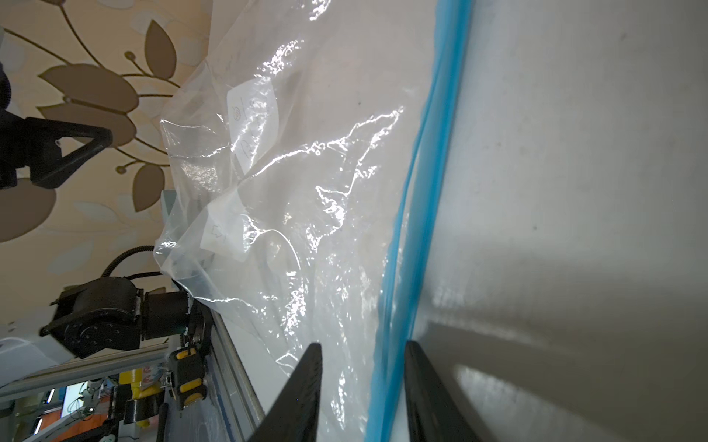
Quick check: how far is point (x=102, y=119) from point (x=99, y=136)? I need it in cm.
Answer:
Estimated: 42.3 centimetres.
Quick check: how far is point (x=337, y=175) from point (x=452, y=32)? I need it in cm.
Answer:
Estimated: 7.3 centimetres.
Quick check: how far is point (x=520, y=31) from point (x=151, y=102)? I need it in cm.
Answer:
Estimated: 76.4 centimetres.
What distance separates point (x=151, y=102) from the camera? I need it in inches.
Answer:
That's 22.7 inches.
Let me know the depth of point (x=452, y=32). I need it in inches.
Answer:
Its depth is about 3.4 inches.
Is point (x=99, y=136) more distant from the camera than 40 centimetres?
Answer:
nope
